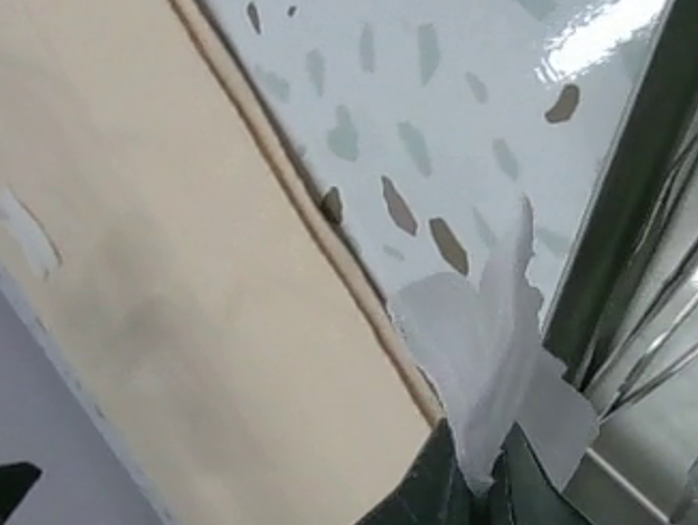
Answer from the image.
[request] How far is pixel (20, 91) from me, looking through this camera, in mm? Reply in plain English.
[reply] Pixel (20, 91) has a depth from the camera of 521 mm.
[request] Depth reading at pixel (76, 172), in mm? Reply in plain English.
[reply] Pixel (76, 172) appears at a camera distance of 514 mm.
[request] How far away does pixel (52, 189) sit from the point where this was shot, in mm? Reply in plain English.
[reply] From the viewpoint of this photo, pixel (52, 189) is 575 mm away.
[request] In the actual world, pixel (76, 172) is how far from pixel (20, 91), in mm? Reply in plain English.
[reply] From pixel (76, 172) to pixel (20, 91) it is 55 mm.
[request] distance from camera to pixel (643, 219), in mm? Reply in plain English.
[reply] Looking through the camera, pixel (643, 219) is about 186 mm away.
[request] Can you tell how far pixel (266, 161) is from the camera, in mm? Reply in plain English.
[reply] The distance from the camera to pixel (266, 161) is 311 mm.
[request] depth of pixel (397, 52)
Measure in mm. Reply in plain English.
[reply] Pixel (397, 52) sits 237 mm from the camera.
